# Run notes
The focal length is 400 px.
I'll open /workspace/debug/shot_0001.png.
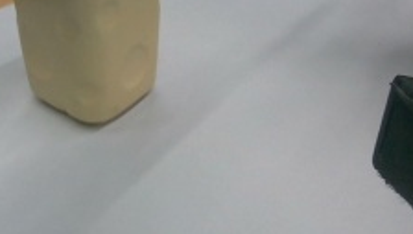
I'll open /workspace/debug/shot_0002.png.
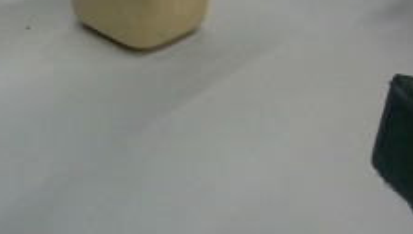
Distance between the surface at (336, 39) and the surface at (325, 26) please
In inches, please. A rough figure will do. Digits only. 1
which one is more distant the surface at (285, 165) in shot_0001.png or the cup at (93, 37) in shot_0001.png surface at (285, 165) in shot_0001.png
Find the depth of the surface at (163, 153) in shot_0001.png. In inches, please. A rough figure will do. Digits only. 11
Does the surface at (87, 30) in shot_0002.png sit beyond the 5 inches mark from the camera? yep
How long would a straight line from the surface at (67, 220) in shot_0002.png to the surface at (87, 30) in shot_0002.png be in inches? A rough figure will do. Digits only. 7
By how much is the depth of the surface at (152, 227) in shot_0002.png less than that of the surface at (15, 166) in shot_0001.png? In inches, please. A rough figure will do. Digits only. 3
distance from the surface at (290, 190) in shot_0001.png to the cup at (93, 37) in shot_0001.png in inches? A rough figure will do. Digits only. 6
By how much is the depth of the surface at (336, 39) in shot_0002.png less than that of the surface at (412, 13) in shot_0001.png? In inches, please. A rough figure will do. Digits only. 7
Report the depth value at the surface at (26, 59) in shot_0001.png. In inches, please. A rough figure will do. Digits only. 11
